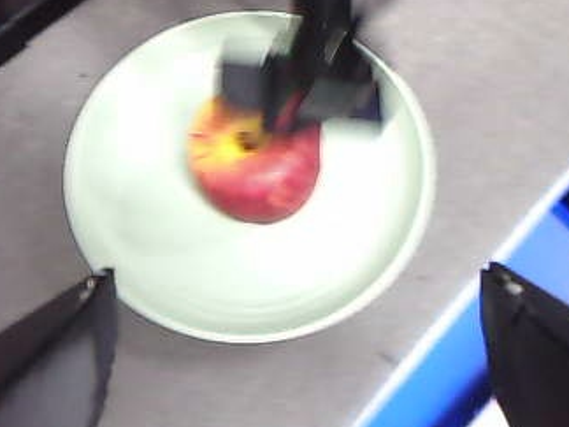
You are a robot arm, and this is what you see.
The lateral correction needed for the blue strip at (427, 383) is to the right.
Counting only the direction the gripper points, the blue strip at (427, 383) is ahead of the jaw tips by 0.227 m.
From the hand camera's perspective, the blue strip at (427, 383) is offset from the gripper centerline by 0.196 m down.
